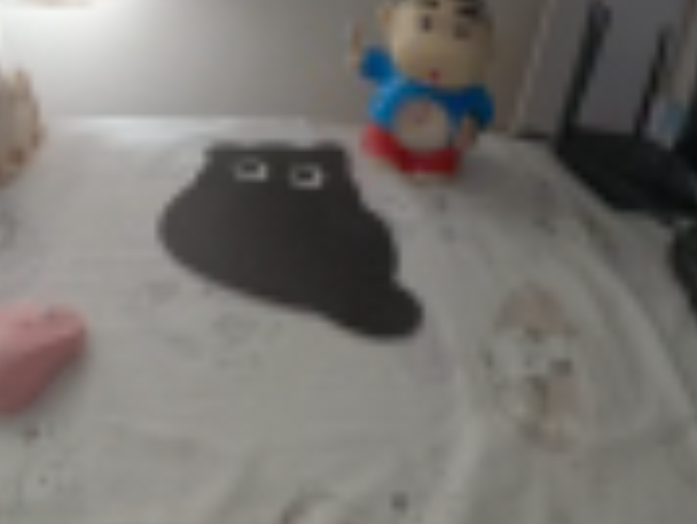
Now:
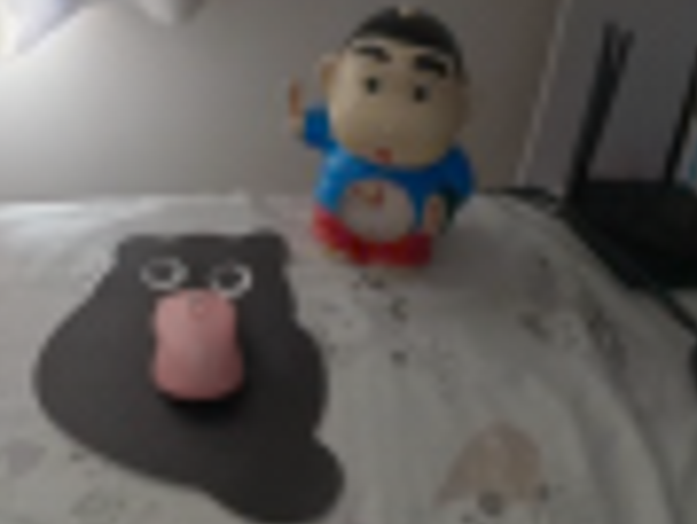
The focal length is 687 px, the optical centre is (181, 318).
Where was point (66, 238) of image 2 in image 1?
[160, 143]
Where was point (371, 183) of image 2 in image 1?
[420, 104]
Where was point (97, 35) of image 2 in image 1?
out of view
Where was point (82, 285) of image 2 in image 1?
[184, 174]
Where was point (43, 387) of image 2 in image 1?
[169, 242]
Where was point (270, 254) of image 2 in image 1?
[334, 159]
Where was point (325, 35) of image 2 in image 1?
[355, 6]
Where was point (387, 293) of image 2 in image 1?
[429, 191]
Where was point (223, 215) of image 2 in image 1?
[290, 132]
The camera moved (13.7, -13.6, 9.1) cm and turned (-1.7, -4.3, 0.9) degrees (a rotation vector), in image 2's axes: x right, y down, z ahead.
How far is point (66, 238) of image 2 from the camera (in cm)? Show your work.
Match in image 1: (160, 143)
Lens distortion: small
Corrected for the turn = (160, 143) rotated by (1.7, 4.3, -0.9) degrees = (209, 121)
Shift in x = 209 - 66 = 143 px
Pixels from centre = 209 - 181 = 28 px
Depth = (focal length * move right - pixels from centre * move ahead) / shift = (687 * 13.7 - 28 * 9.1) / 143 = (9411.9 - 254.8) / 143 = 9157.1 / 143 = 64.0 cm
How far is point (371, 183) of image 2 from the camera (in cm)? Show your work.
Match in image 1: (420, 104)
Lens distortion: too large to triangulate
Depth: about 54.1 cm
